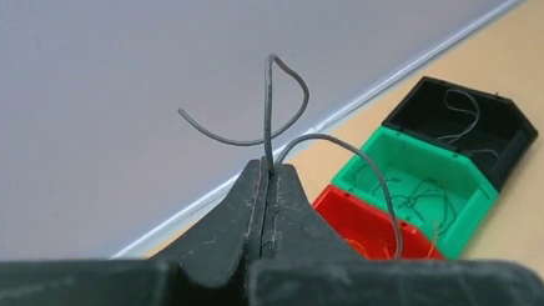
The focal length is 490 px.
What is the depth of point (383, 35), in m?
0.85
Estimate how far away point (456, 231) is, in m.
0.59
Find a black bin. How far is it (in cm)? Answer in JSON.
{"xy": [439, 110], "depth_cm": 77.1}
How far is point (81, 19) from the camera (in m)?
0.59
